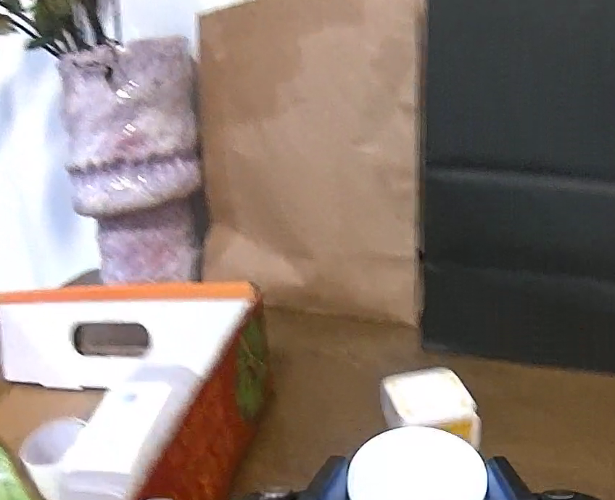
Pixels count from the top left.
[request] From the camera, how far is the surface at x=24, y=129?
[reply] 679mm.
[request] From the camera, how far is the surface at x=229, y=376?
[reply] 262mm.
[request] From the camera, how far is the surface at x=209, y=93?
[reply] 474mm.
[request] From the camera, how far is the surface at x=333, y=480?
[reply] 112mm.
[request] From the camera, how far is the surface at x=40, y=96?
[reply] 646mm.
